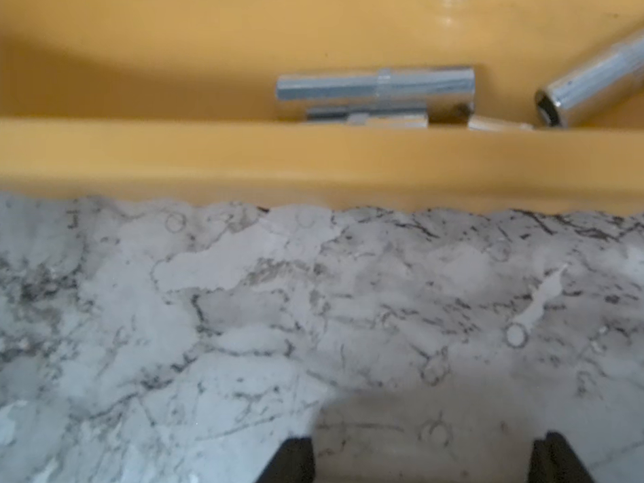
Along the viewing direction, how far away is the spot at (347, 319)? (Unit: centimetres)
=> ~10.8 centimetres
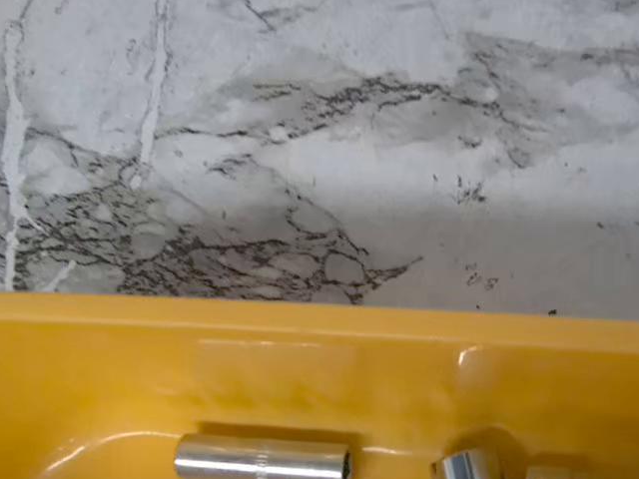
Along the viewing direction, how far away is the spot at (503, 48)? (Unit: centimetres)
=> ~21.1 centimetres
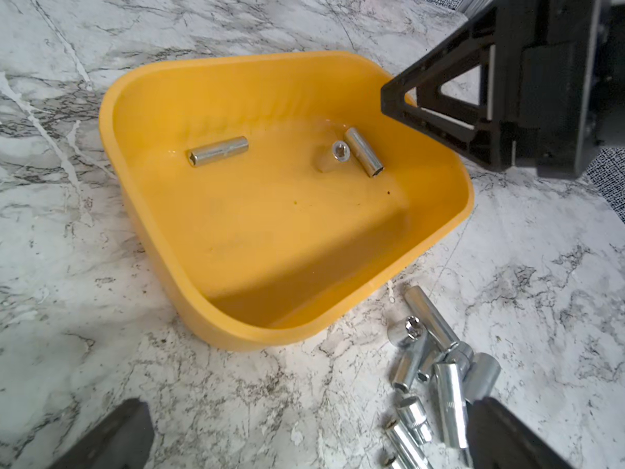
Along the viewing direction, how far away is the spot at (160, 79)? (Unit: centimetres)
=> ~18.5 centimetres
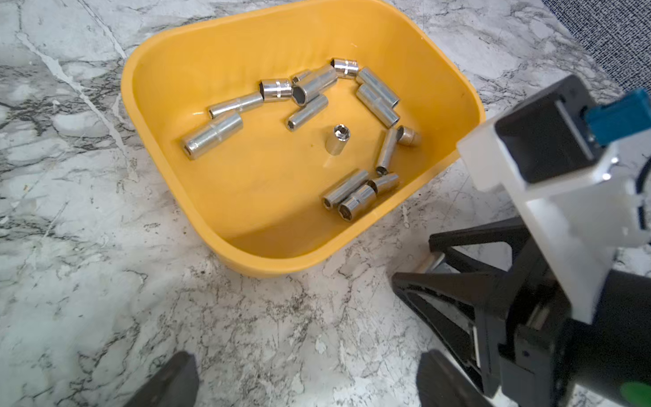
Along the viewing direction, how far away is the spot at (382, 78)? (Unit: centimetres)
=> ~29.6 centimetres
